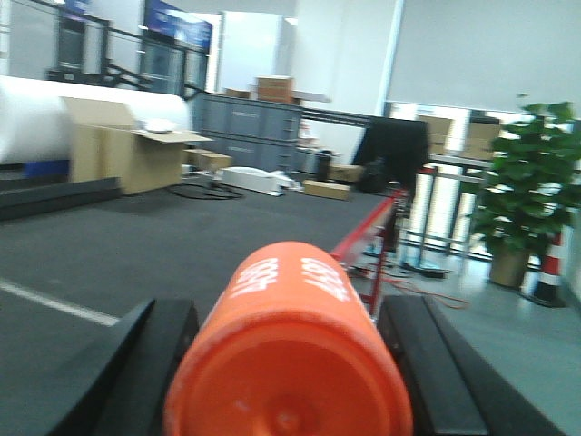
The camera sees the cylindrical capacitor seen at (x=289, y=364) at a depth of 3.5in.
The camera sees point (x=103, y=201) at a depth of 62.0in.
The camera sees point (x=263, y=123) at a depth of 99.5in.
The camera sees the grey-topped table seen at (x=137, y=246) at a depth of 46.2in.
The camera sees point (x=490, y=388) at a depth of 3.3in.
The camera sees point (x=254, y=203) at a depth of 72.1in.
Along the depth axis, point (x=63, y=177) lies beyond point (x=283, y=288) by 68.6in.
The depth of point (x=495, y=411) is 3.0in.
